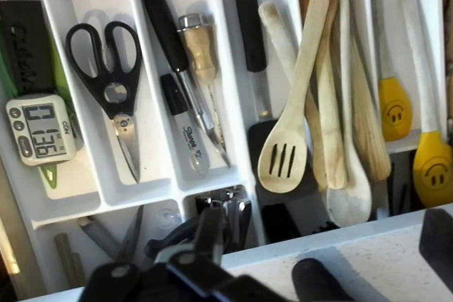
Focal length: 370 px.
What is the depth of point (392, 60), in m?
0.523
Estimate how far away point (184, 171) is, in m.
0.499
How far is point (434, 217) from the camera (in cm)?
15.0
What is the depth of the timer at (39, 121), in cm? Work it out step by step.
True span ≈ 8.3 cm
Opposite edges: (32, 95), (51, 163)
Apparent span = √((51 − 32)² + (163 − 95)²) = 71 px
Distance = focal length × true span / apparent span = 370 × 8.3 / 71 = 43.3 cm
